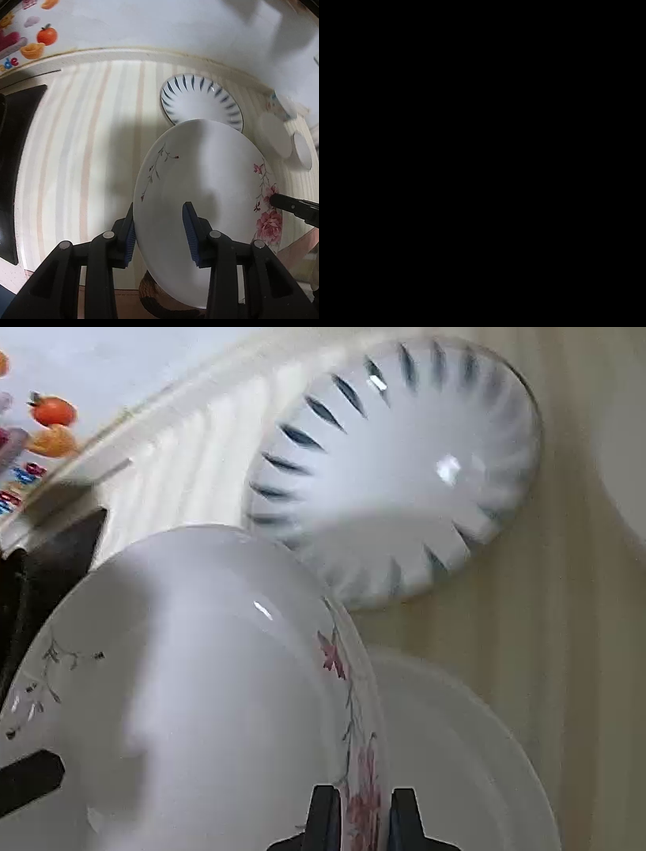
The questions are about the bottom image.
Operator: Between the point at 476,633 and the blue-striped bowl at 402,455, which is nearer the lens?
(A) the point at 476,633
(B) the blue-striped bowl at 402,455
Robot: A
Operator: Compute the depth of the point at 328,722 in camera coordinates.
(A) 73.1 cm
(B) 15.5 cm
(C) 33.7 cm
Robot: B
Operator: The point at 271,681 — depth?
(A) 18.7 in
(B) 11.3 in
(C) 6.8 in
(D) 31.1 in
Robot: C
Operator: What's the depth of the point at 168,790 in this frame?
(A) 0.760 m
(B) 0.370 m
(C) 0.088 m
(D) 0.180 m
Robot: D
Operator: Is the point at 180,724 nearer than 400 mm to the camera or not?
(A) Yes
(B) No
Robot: A
